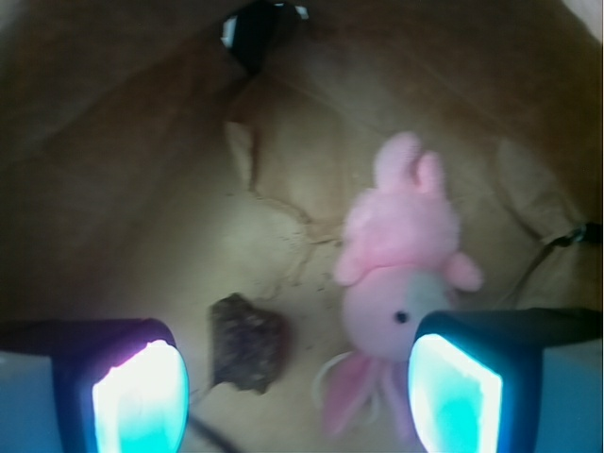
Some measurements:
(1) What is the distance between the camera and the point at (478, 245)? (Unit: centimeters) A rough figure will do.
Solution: 14 cm.
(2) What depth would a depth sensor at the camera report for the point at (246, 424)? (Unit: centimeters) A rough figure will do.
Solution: 14 cm.
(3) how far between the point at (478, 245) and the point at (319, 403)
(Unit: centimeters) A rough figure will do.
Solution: 10 cm.
